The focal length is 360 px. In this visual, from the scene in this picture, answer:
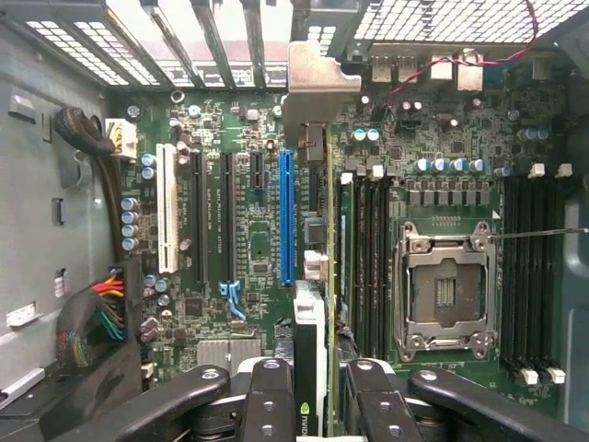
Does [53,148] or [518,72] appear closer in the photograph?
[53,148]

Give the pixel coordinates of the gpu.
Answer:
[311,317]

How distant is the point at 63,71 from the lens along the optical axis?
0.197 metres

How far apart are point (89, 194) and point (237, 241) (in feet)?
0.324

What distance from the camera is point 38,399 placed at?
0.155 metres

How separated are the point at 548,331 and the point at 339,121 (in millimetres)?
220

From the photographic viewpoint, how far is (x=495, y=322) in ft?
0.879

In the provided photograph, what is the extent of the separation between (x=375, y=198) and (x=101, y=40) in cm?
18.5

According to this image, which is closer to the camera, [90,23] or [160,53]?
[90,23]

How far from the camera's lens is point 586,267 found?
254mm

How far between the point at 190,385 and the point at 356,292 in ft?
0.596

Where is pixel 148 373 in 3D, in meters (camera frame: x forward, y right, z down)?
(0.253, -0.102, 0.104)

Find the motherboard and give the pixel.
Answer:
(249, 257)

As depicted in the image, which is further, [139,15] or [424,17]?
[424,17]

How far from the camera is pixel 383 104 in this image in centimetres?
24.9

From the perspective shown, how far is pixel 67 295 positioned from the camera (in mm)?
200

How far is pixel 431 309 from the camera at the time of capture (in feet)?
0.863

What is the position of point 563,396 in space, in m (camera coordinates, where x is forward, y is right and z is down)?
(0.270, 0.203, 0.129)

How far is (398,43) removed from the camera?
221 millimetres
